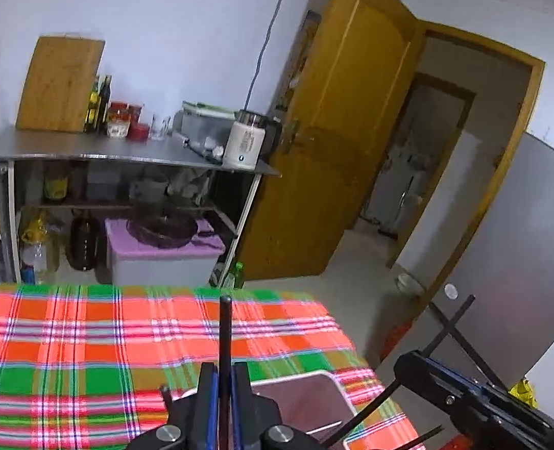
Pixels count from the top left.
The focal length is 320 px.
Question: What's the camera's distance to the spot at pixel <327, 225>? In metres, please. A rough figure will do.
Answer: about 2.05 metres

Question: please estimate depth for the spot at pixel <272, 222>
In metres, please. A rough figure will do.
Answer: about 1.71 metres

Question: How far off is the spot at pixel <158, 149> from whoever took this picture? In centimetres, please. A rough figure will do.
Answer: about 120 centimetres

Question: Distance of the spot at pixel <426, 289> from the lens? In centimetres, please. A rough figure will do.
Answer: about 273 centimetres

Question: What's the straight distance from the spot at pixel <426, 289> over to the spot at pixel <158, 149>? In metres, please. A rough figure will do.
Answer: about 2.60 metres

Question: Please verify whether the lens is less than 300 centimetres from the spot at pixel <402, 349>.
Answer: yes

